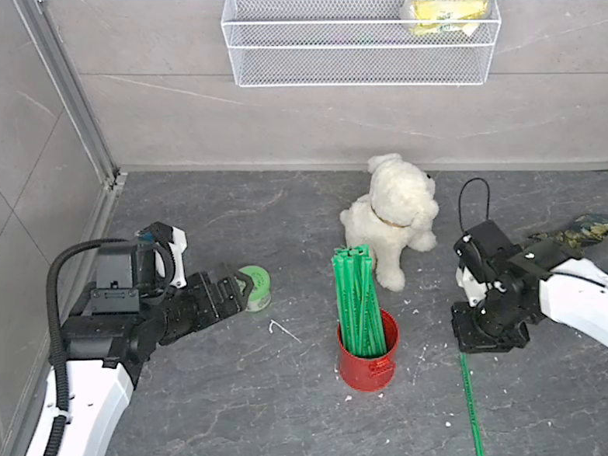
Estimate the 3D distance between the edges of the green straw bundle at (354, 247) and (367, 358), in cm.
18.2
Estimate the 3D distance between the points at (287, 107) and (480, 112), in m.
0.394
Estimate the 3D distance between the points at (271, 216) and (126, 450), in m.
0.496
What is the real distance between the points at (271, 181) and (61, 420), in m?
0.784
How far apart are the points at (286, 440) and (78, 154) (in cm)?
74.0
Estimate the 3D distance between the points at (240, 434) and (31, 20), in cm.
77.4
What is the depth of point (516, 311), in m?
0.700
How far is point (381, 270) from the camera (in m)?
1.017
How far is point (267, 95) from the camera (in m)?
1.124
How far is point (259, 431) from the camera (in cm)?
87.7
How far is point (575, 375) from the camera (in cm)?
93.4
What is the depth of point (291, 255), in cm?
109.3
